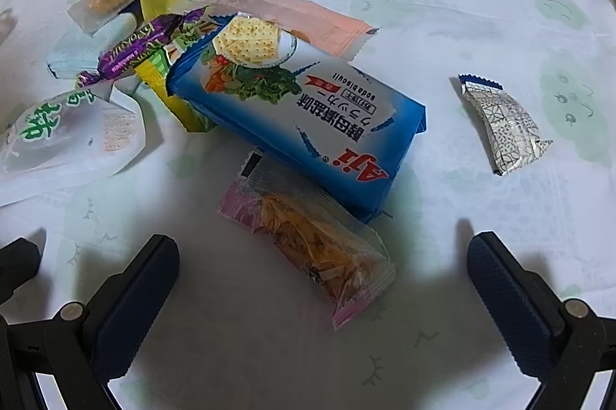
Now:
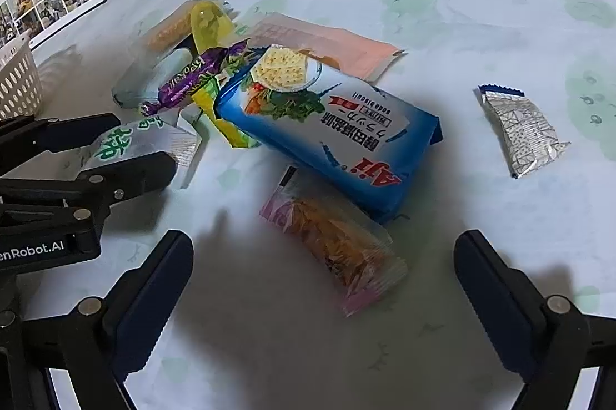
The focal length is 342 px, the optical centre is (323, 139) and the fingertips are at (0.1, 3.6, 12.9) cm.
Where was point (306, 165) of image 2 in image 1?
[279, 154]
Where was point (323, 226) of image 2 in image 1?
[303, 228]
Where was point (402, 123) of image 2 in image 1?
[389, 111]
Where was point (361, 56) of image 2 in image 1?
[334, 31]
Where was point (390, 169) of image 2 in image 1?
[377, 162]
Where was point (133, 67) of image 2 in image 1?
[70, 32]
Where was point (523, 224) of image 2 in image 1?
[508, 224]
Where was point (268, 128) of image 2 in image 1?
[231, 109]
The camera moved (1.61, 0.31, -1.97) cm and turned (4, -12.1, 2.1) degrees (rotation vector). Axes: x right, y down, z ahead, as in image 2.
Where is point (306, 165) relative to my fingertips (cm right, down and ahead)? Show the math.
In image 1: (279, 154)
Lens distortion: small
With the camera's turn undone = (279, 154) rotated by (-4, 12.1, -2.1) degrees = (353, 178)
Disparity in x = 353 − 306 = 47 px
Pixels from centre = 353 − 323 = 30 px
Depth = (focal length × move right − pixels from centre × move ahead) ÷ disparity = (342 × 1.61 − 30 × (-1.97)) ÷ 47 = (550.62 − (-59.1)) ÷ 47 = 609.72 ÷ 47 = 13.0 cm
Right of the camera = (x − centre x) × depth ÷ focal length = (306 − 323) × 13.0 ÷ 342 = -0.6 cm
Down from the camera = (y − centre y) × depth ÷ focal length = (165 − 139) × 13.0 ÷ 342 = 1.0 cm
Offset = (right, down, depth) − fingertips = (-0.6, 1.0, 13.0) − (0.1, 3.6, 12.9) = (-0.7, -2.6, 0.1) cm
Between the fingers? no
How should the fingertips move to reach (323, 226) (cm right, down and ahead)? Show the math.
In image 1: (303, 228)
Lens distortion: small
With the camera's turn undone = (303, 228) rotated by (-4, 12.1, -2.1) degrees = (380, 255)
Disparity in x = 380 − 323 = 57 px
Pixels from centre = 380 − 323 = 57 px
Depth = (focal length × move right − pixels from centre × move ahead) ÷ disparity = (342 × 1.61 − 57 × (-1.97)) ÷ 57 = (550.62 − (-112.29)) ÷ 57 = 662.91 ÷ 57 = 11.6 cm
Right of the camera = (x − centre x) × depth ÷ focal length = (323 − 323) × 11.6 ÷ 342 = 0.0 cm
Down from the camera = (y − centre y) × depth ÷ focal length = (226 − 139) × 11.6 ÷ 342 = 3.0 cm
Offset = (right, down, depth) − fingertips = (0.0, 3.0, 11.6) − (0.1, 3.6, 12.9) = (-0.1, -0.6, -1.3) cm
Between the fingers? yes
